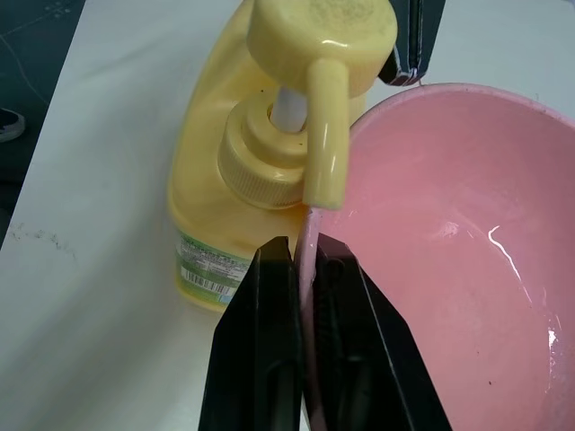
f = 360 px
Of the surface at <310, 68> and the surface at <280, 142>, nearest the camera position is the surface at <310, 68>.
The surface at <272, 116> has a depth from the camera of 9 cm.
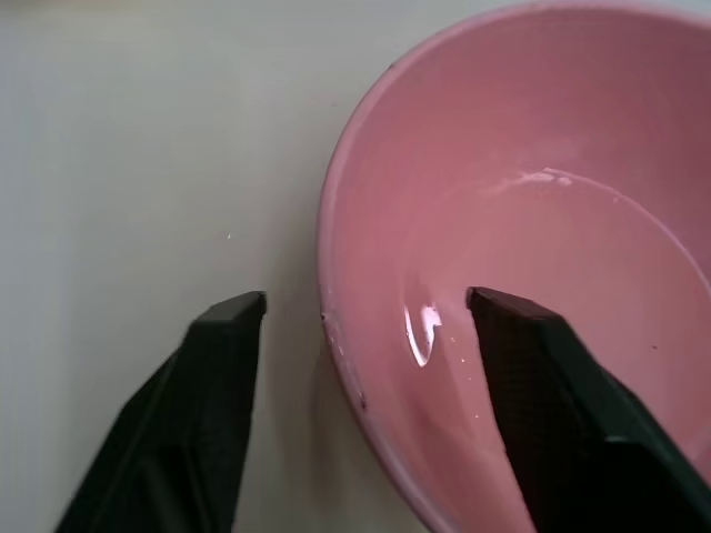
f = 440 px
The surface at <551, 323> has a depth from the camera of 7 cm.
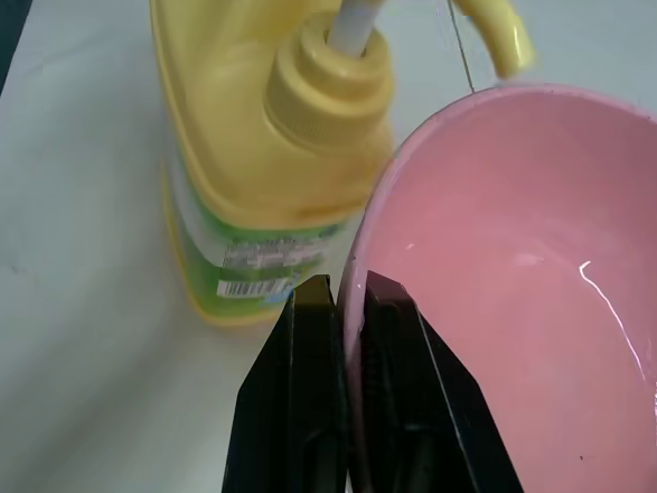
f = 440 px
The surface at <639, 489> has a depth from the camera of 13 cm.
